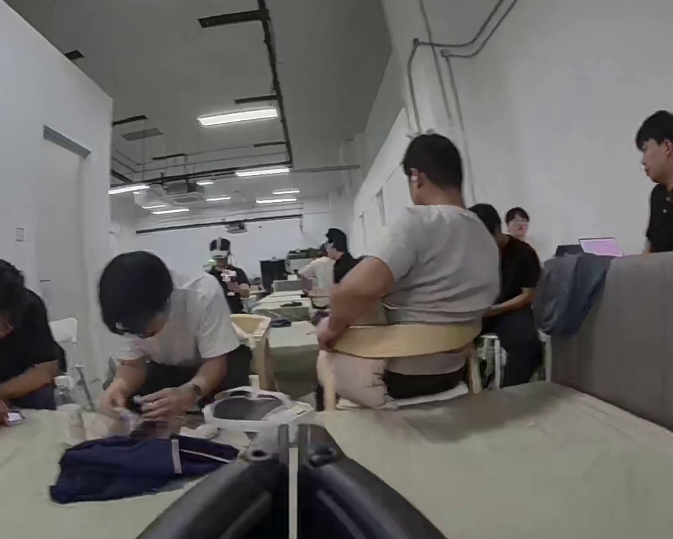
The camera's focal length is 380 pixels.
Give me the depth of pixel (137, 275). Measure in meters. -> Approximately 0.904 m.
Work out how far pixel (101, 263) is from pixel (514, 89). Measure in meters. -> Roughly 4.501 m.
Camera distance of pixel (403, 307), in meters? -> Its depth is about 1.103 m.
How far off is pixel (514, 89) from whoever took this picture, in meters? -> It's 3.230 m away.
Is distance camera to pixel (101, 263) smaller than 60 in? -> No
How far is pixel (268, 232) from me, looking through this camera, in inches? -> Roughly 292.8 in from the viewpoint.
